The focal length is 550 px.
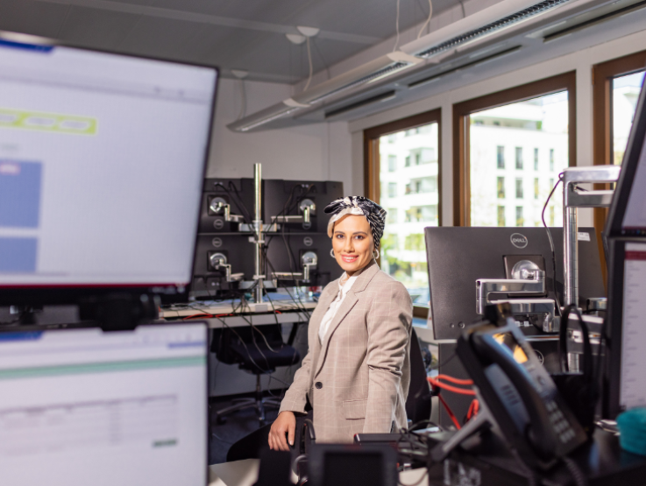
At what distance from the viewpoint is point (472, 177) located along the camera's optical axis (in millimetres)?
4691

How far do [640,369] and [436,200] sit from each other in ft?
13.8

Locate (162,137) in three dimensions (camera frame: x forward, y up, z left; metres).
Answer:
(0.62, 0.12, 0.18)

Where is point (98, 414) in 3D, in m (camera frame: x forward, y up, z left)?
(0.60, -0.19, 0.25)

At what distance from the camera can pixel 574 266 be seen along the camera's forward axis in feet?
4.04

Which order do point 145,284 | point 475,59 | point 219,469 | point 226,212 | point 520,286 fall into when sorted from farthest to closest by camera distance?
point 475,59 > point 226,212 > point 520,286 > point 219,469 > point 145,284

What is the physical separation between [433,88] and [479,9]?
106 cm

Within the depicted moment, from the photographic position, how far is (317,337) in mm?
1857

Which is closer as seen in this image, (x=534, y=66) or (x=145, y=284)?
(x=145, y=284)

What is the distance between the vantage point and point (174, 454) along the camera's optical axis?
2.07ft

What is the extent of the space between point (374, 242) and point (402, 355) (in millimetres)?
446

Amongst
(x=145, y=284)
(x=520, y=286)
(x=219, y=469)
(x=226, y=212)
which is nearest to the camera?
(x=145, y=284)

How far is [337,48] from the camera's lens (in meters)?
4.97

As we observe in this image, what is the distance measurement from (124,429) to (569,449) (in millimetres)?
585

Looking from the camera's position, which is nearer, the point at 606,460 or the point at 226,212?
the point at 606,460

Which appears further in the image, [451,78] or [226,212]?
[451,78]

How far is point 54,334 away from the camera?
0.59 m

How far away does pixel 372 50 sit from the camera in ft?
16.3

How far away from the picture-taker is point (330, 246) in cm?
366

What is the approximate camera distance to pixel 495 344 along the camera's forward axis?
711 millimetres

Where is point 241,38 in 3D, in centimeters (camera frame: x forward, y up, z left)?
(463, 173, 69)

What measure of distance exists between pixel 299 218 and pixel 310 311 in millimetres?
600

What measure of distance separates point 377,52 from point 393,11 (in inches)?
31.3
